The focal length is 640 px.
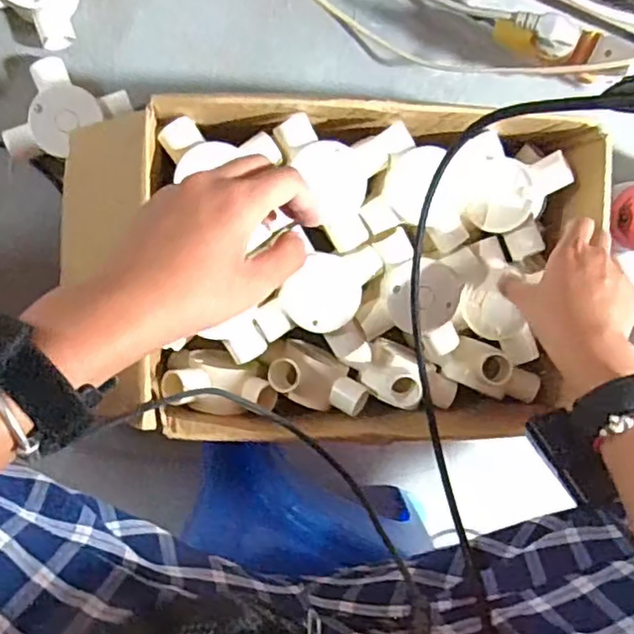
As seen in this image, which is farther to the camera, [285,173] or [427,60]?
[427,60]

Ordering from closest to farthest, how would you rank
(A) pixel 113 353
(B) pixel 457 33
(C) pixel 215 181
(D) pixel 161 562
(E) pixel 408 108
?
(A) pixel 113 353, (C) pixel 215 181, (D) pixel 161 562, (E) pixel 408 108, (B) pixel 457 33

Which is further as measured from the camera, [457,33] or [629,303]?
[457,33]

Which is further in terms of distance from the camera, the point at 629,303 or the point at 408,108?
the point at 408,108

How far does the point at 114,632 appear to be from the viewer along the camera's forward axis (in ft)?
1.058

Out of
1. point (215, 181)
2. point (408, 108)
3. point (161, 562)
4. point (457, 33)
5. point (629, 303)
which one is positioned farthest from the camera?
point (457, 33)

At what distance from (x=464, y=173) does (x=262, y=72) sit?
23.3 centimetres

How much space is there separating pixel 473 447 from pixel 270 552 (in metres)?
0.335

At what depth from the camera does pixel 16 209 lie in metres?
0.614

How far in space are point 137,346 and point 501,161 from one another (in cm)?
39.1

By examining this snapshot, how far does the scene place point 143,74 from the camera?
2.029ft

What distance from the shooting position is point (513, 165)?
550 mm

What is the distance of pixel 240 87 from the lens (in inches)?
25.32

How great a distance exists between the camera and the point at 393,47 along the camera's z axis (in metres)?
0.645

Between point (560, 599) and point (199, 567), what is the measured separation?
220 mm

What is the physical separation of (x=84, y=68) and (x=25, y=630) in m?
0.485

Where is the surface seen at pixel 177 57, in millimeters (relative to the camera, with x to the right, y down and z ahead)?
(-135, -252, 621)

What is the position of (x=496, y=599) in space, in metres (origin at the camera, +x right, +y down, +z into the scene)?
(0.113, 0.177, 0.402)

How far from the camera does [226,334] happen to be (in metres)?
0.520

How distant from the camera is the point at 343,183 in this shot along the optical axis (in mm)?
527

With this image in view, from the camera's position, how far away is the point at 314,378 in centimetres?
58.5

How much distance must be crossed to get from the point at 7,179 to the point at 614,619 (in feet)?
1.977

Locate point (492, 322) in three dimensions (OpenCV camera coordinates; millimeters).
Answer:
(158, 5, 577)
